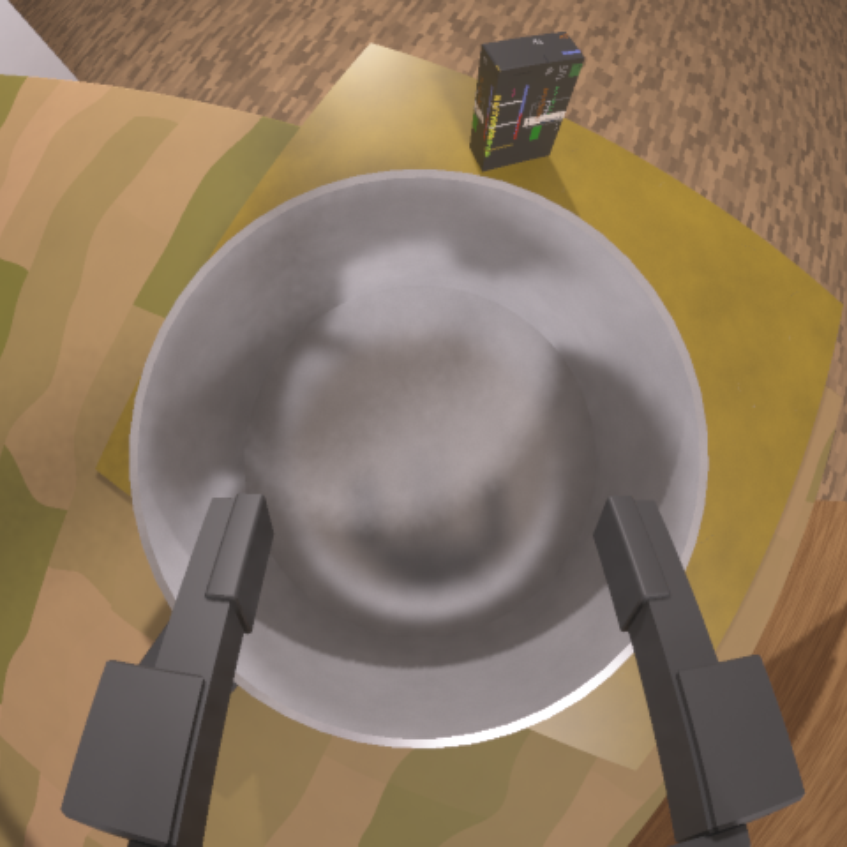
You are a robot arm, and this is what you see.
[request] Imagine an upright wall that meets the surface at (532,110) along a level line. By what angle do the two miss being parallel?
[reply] 0°
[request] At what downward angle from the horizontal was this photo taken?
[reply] 85°
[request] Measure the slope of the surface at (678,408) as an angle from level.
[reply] 90°
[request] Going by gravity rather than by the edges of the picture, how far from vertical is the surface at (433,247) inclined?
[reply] 1°
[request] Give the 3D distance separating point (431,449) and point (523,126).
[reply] 193 millimeters
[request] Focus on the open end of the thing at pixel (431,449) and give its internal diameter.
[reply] 204 millimeters
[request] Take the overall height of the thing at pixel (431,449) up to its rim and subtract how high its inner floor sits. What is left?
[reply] 112 millimeters
